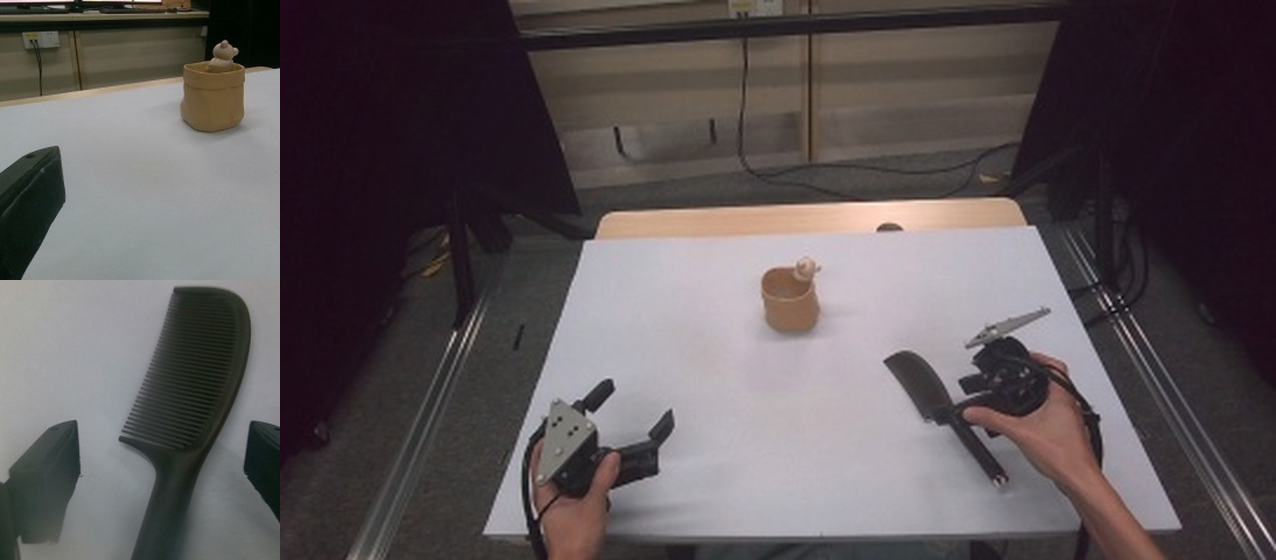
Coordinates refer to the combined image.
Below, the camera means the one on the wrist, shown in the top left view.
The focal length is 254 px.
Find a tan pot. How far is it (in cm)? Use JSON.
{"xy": [212, 97], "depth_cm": 31.0}
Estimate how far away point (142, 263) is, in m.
0.170
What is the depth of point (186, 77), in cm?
32.2
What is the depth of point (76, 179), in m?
0.247
